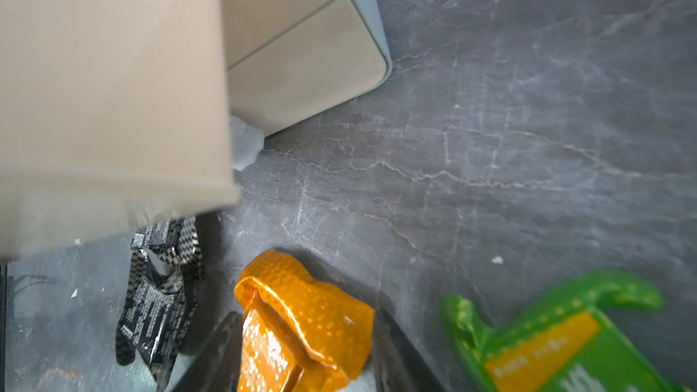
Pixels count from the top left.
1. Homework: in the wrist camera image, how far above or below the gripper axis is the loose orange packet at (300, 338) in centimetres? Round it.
2 centimeters down
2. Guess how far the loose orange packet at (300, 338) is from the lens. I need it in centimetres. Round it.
11 centimeters
